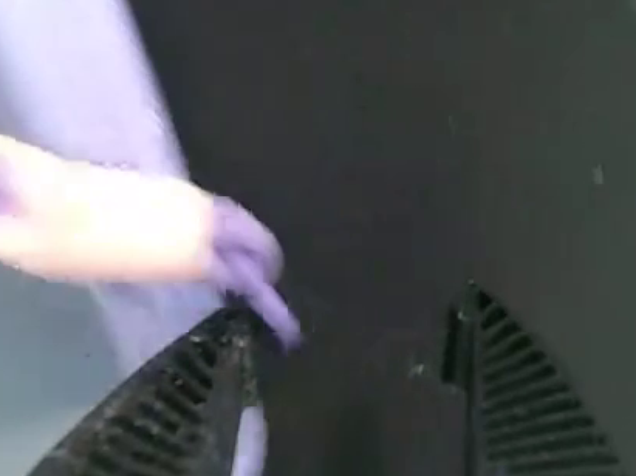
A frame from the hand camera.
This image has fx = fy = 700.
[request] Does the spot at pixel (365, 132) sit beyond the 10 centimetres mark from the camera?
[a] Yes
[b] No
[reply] [a]
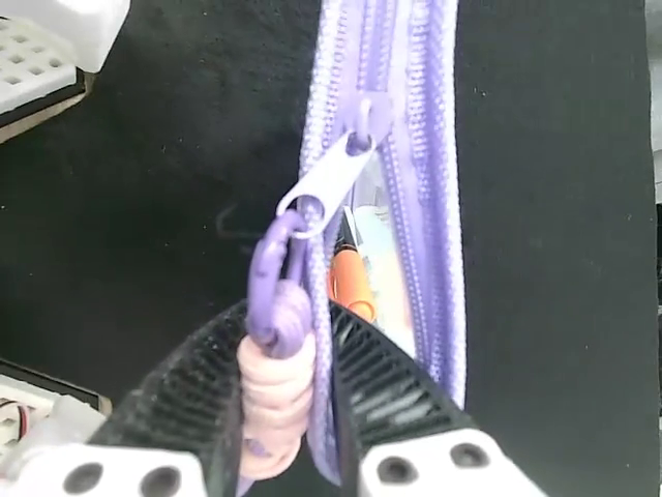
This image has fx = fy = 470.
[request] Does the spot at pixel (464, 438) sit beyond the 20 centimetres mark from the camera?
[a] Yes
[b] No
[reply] [b]
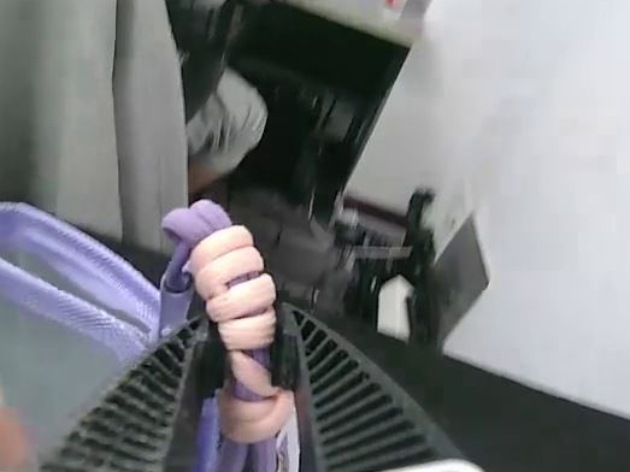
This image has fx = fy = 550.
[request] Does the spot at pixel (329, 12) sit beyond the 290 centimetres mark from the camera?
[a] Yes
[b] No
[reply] [b]
